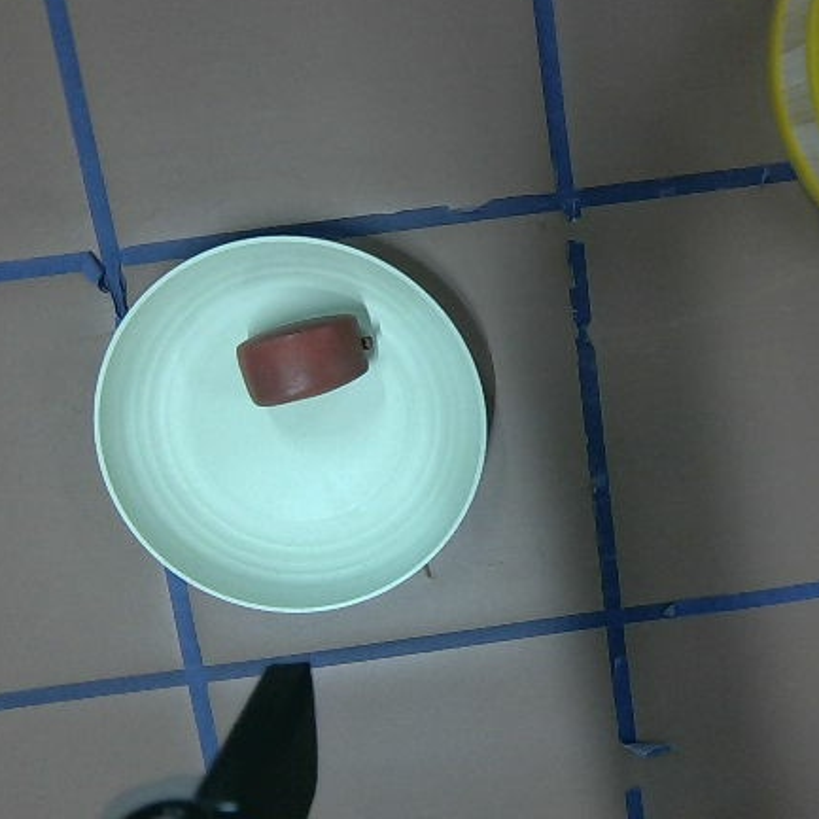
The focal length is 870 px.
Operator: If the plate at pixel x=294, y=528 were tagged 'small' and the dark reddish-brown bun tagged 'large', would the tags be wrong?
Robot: yes
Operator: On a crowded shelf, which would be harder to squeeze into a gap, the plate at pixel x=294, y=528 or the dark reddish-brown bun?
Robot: the plate
